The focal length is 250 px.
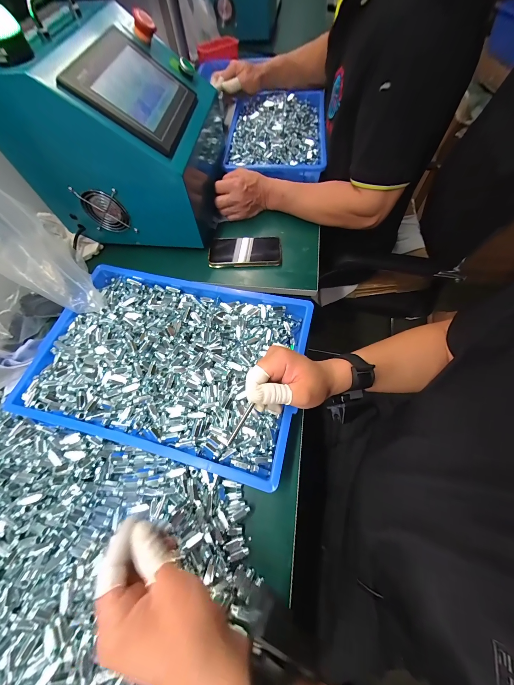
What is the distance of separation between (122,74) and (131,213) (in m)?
0.195

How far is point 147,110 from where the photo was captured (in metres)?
0.402

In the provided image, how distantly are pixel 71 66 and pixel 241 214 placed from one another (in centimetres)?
33.5

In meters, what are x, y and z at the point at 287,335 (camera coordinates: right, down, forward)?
(0.052, -0.013, 0.429)

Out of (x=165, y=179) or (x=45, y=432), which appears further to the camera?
(x=165, y=179)

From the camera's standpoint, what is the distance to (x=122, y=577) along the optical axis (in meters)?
0.214

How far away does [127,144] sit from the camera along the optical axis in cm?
38.3

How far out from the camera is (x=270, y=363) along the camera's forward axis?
29.5 cm

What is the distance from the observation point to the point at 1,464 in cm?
35.2

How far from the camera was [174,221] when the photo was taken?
49.5 cm

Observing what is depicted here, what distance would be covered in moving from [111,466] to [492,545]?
0.423 meters

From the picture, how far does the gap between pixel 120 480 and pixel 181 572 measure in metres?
0.184

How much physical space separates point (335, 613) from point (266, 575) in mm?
132

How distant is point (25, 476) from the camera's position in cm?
34.6

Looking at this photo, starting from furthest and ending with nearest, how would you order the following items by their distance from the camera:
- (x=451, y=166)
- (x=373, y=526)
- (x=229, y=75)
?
(x=451, y=166) > (x=229, y=75) > (x=373, y=526)

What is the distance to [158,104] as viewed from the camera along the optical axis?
1.378 feet

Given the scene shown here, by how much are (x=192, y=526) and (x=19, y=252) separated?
1.651 ft

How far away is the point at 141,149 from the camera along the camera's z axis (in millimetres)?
385

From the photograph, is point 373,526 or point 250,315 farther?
point 250,315

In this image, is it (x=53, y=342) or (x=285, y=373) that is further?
(x=53, y=342)

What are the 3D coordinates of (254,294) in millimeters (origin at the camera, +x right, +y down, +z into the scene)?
(-5, -83, 441)

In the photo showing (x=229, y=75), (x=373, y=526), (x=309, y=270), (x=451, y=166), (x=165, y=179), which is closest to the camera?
(x=373, y=526)

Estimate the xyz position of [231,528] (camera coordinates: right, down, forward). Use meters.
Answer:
(-0.033, 0.240, 0.325)
